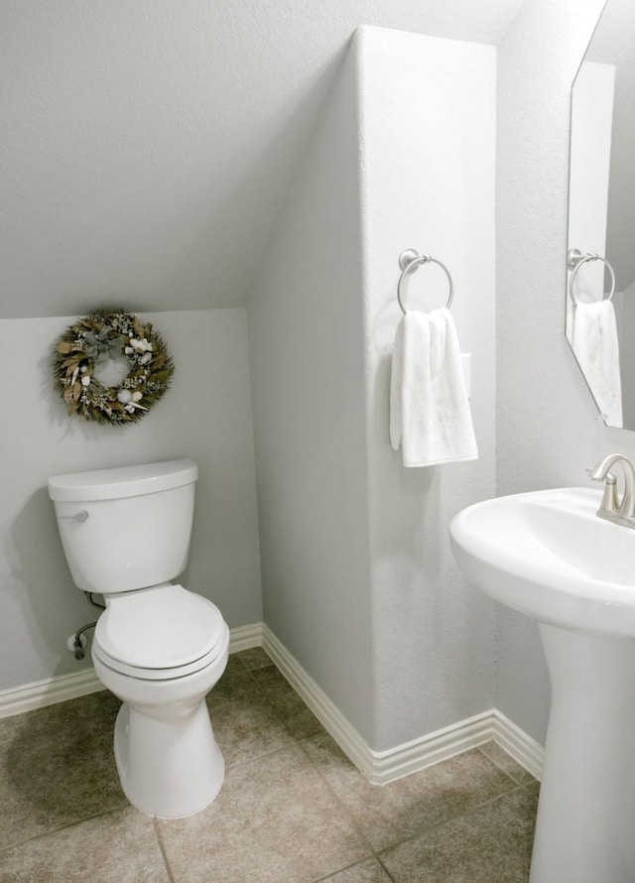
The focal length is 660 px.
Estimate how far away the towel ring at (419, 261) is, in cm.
155.8
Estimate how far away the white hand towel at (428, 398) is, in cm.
154.0
